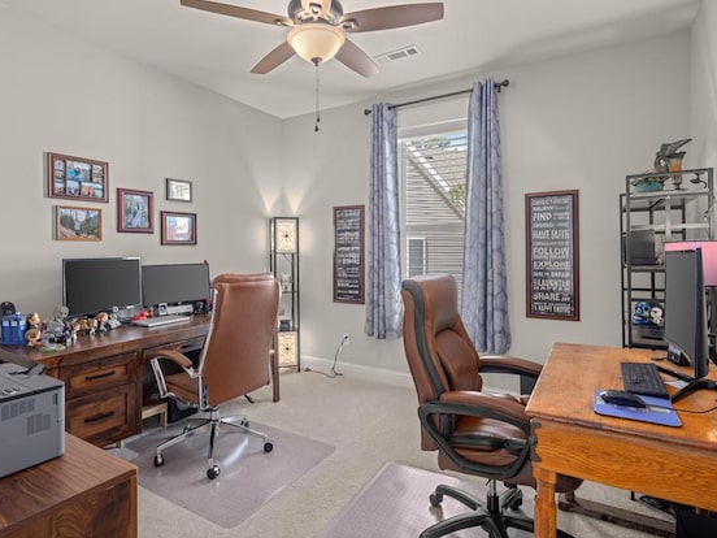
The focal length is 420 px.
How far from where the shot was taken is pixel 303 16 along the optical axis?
2184 millimetres

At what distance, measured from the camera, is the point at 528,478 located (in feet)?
5.20

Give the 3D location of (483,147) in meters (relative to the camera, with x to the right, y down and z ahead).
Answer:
(1.04, -1.01, 3.47)

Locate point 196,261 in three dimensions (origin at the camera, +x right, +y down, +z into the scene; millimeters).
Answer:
(-1495, -67, 3823)

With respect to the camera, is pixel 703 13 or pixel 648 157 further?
pixel 648 157

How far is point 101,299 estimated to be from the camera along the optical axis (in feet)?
9.32

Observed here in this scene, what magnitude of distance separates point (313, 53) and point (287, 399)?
8.98ft

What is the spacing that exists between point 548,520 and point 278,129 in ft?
14.5

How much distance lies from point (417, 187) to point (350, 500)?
2848 mm

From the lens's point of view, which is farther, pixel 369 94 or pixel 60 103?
pixel 369 94

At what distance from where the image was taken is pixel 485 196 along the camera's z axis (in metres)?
3.48

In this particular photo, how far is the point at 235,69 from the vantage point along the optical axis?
3458mm

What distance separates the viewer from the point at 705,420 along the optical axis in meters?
1.24

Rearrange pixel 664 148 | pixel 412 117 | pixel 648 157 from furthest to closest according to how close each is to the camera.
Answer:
pixel 412 117 > pixel 648 157 > pixel 664 148

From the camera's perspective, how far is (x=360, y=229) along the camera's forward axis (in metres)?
4.25

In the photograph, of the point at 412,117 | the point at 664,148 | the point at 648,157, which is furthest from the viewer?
the point at 412,117

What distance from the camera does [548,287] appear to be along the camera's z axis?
11.0ft

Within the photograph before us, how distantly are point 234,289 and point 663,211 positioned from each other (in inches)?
116

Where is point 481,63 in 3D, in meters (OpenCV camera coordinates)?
(1.00, -1.69, 3.40)

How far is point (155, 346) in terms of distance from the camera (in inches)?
107

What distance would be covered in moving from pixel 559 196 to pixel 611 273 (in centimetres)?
69

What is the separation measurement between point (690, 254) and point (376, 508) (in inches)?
70.4

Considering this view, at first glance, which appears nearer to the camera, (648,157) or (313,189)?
(648,157)
